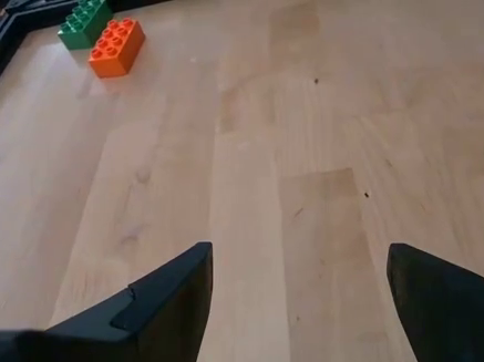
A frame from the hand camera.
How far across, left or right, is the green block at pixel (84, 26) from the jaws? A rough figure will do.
205 mm to the left
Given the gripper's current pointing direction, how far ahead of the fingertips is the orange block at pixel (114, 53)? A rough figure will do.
261 mm
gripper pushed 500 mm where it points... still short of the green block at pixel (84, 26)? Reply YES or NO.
NO
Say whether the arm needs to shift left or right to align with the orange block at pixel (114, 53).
left
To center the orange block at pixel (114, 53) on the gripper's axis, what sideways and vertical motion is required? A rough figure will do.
154 mm to the left and 73 mm up
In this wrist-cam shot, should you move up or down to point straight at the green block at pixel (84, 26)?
up
